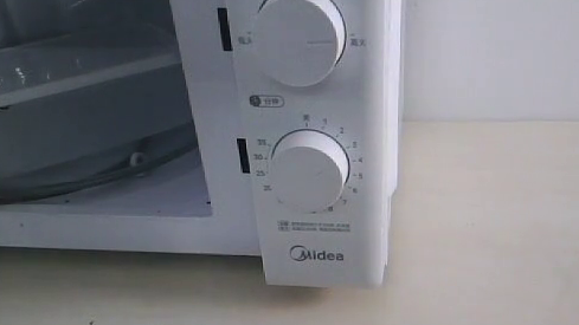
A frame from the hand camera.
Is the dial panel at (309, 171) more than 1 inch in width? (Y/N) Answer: Y
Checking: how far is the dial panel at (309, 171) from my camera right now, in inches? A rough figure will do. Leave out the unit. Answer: 13
